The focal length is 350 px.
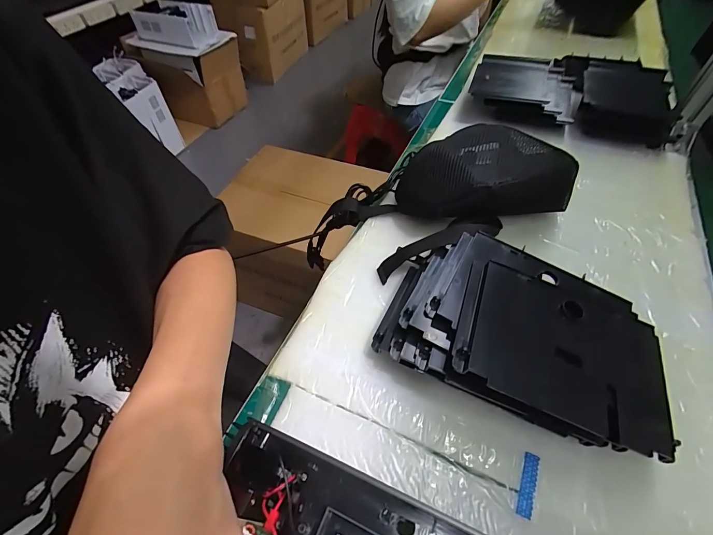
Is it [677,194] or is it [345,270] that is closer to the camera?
[345,270]

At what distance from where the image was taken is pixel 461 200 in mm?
410

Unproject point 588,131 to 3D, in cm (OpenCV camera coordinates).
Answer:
(39.1, -22.9, 58.6)

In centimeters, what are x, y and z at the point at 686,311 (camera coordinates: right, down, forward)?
(36.7, 4.9, 38.6)

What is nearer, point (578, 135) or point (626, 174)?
point (626, 174)

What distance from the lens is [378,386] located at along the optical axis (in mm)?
350

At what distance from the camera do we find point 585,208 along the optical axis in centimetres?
49.0

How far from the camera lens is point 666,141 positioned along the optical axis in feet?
1.833

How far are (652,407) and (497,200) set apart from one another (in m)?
0.246

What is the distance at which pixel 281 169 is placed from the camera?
1.111 metres

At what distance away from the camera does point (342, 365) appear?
14.39 inches

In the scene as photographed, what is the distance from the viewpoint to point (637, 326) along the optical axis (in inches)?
12.95

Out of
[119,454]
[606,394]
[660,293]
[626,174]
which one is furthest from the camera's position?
[626,174]

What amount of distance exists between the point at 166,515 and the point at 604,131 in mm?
730

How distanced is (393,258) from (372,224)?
95mm

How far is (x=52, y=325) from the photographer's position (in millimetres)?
223

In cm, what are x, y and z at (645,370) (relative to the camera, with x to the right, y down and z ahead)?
(25.1, 8.9, 30.2)

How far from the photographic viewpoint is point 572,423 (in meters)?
0.265

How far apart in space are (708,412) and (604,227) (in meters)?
0.239

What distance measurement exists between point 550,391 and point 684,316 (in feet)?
0.769

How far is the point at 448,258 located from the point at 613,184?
0.351m

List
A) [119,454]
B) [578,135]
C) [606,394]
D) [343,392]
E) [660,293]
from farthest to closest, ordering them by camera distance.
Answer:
[578,135], [660,293], [343,392], [606,394], [119,454]

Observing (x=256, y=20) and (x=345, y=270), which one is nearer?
(x=345, y=270)
